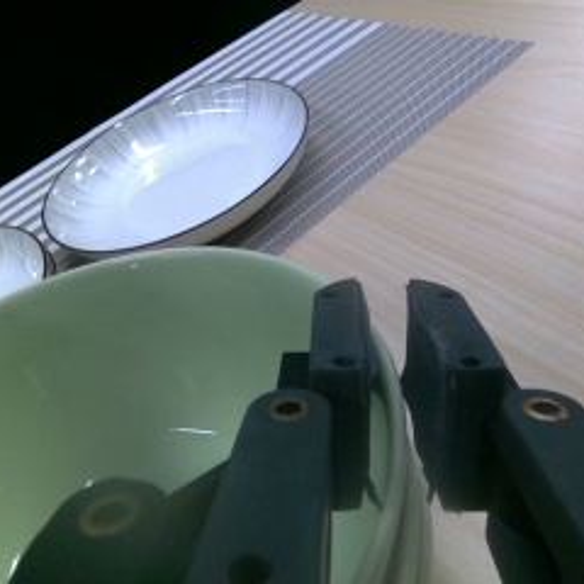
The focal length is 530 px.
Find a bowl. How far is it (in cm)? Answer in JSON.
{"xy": [176, 176], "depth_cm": 38.3}
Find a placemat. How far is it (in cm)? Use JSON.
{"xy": [383, 76], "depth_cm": 40.2}
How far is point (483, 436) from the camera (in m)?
0.077
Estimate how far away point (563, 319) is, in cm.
21.6
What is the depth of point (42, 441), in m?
0.169
